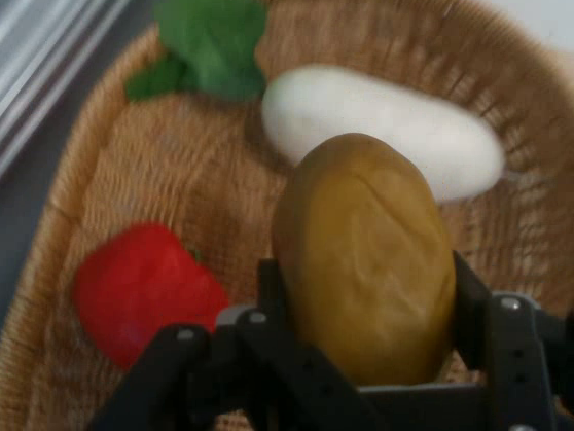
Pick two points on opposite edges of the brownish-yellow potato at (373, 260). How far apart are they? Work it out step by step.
True size ≈ 4.3 cm
Edge pixels: (286, 284), (449, 241)
Apparent size = √((449 - 286)² + (284 - 241)²) = 169 px
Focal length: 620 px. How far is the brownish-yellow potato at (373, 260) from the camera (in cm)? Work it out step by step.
Distance = focal length × true size / apparent size = 620 × 4.3 / 169 = 15.8 cm
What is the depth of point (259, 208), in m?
0.361
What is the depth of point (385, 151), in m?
0.172
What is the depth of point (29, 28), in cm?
36.9
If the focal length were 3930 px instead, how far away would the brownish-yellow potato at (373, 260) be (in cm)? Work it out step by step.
Distance = focal length × true size / apparent size = 3930 × 4.3 / 169 = 100.0 cm
